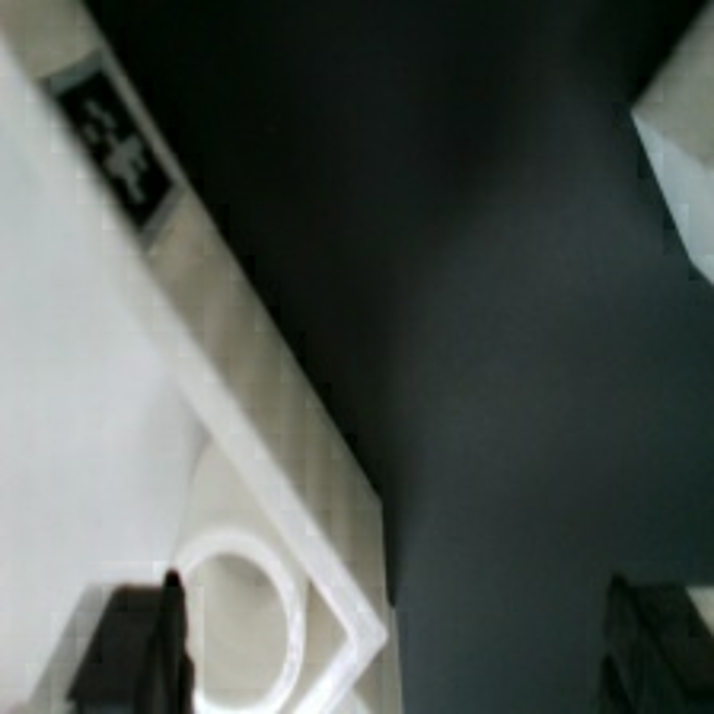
Which sits in front relative to the camera, the point at (176, 524) or the point at (543, 122)?
The point at (543, 122)
Let me know whether the point at (581, 463) is farther from the camera than 9 centimetres. Yes or no?
Yes
Which of the point at (237, 358) and the point at (36, 135) is at the greater distance from the camera?
The point at (237, 358)
Depth reading at the point at (380, 594)?
12.4 centimetres
what depth is the point at (58, 584) at
14.6 centimetres
Please give distance of the point at (176, 524) from the point at (58, 584).
3.7 centimetres
I need the actual distance from the point at (36, 135) to the point at (237, 358), not the on-screen one.
4.3 centimetres
Distance between the point at (543, 122) and the point at (581, 463) please
5.7 centimetres
